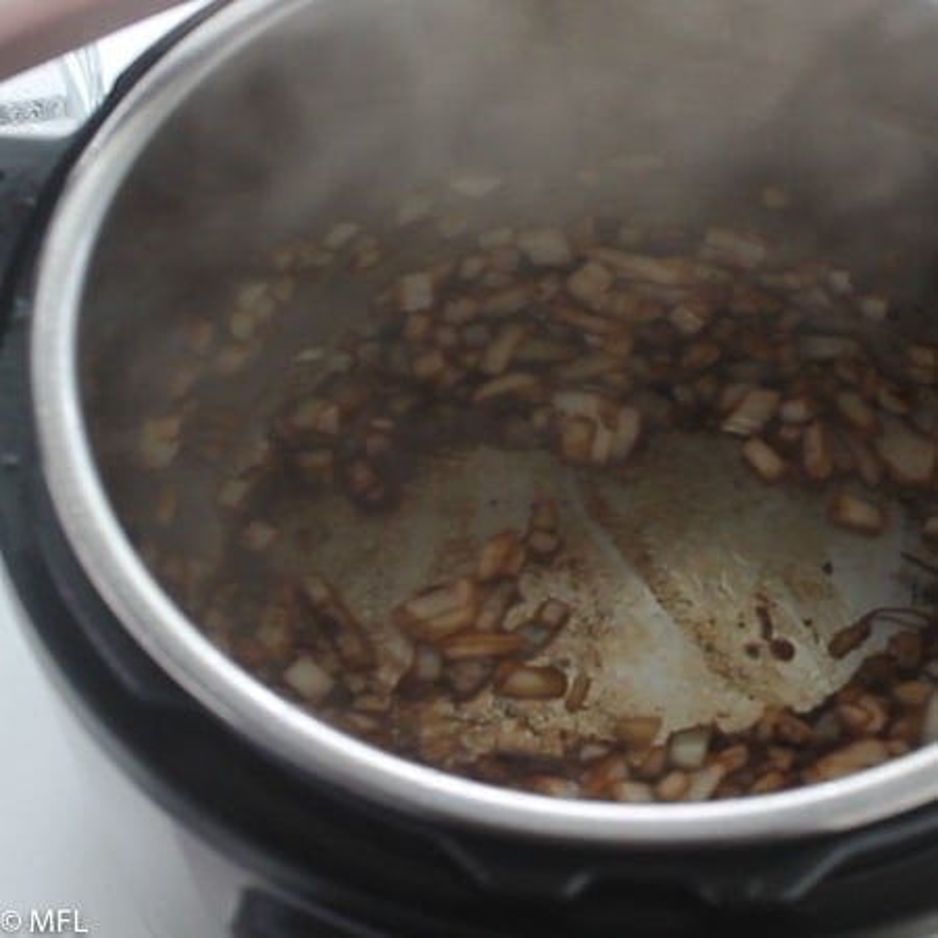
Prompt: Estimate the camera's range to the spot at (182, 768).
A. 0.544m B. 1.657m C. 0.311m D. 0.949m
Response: C

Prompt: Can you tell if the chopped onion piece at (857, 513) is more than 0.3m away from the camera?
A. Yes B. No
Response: A

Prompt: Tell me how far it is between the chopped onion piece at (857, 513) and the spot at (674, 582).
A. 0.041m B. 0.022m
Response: A

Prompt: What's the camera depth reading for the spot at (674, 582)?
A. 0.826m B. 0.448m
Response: B

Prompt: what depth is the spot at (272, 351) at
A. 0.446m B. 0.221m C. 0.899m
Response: A

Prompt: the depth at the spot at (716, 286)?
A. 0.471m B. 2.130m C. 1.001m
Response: A

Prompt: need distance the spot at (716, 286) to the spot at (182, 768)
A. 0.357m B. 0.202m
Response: B

